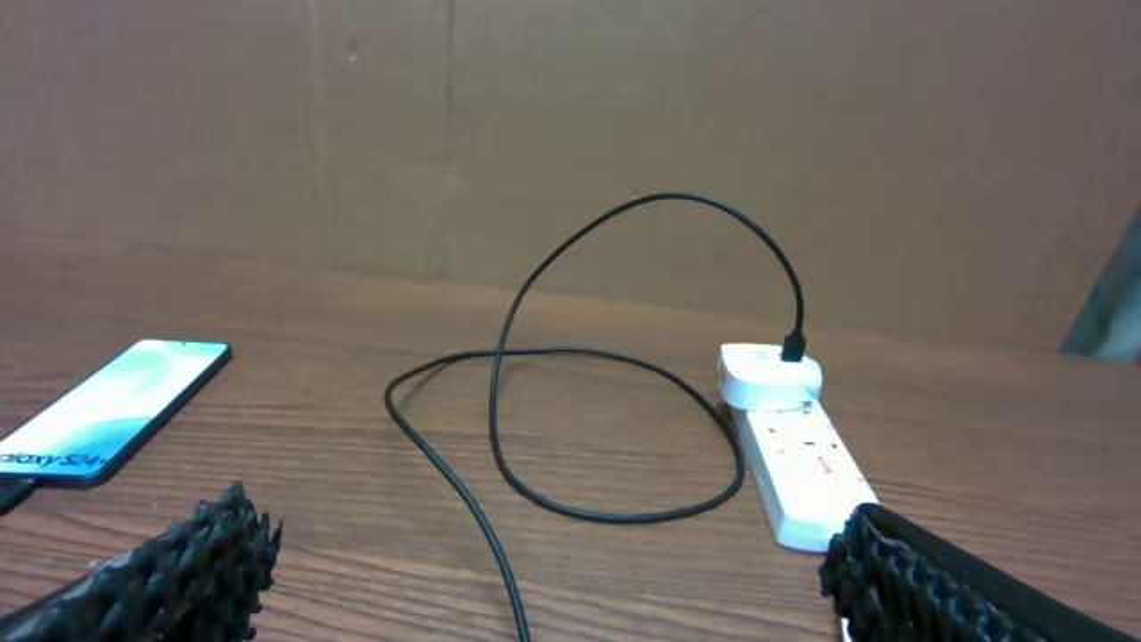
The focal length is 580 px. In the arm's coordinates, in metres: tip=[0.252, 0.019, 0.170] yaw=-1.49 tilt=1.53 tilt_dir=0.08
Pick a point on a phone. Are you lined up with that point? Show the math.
Phone: at (73, 444)
Where the gripper would land if lowered vertically: below the picture
Gap right in the picture ≈ -0.288 m
Gap up in the picture ≈ 0.206 m
Picture right, in the arm's axes = (cos(yaw), sin(yaw)) = (cos(-1.49), sin(-1.49)) = (0.081, -0.997)
Picture up, in the arm's axes = (-sin(yaw), cos(yaw)) = (0.997, 0.081)
Move = gap right · picture right + gap up · picture up = -0.288 · (0.081, -0.997) + 0.206 · (0.997, 0.081) = (0.182, 0.304) m
Goal = tip + move = (0.252, 0.019) + (0.182, 0.304) = (0.434, 0.323) m
Distance to move = √(0.182² + 0.304²) = 0.354 m
Lined up (within 0.02 m)? 0.354 ≥ 0.02, so no
